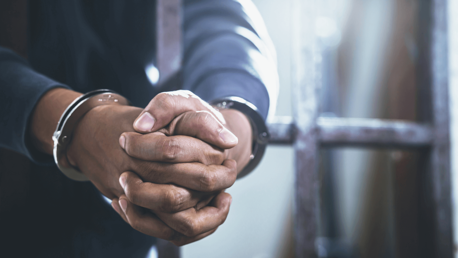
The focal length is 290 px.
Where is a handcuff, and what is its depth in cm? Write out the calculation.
Pixel: (117, 99)
Opposite edges: (56, 128), (265, 126)
Size in the image = sqrt((265 - 56)^2 + (128 - 126)^2) = 209 px
Actual size ≈ 17.9 cm
Distance = focal length * actual size / size in the image = 290 * 17.9 / 209 = 24.8 cm
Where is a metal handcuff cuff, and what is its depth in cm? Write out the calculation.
Pixel: (73, 121)
Opposite edges: (57, 166), (100, 89)
Size in the image = sqrt((100 - 57)^2 + (166 - 89)^2) = 88 px
Actual size ≈ 7.2 cm
Distance = focal length * actual size / size in the image = 290 * 7.2 / 88 = 23.7 cm
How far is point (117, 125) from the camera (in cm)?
22.4
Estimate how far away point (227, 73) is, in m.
0.369
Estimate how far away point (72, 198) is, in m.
0.348
